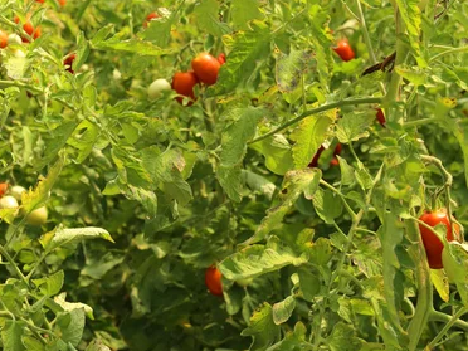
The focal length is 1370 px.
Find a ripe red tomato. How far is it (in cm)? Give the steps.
Pixel: (432, 237)
Edge pixels: (434, 267), (437, 210)
Size in the image = √((437 − 434)² + (267 − 210)²) = 57 px
Physical size ≈ 6.2 cm
Distance = focal length × physical size ÷ size in the image = 1370 × 6.2 ÷ 57 = 149.0 cm
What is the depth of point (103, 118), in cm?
152.6
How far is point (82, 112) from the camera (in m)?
1.535
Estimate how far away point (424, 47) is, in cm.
141.2
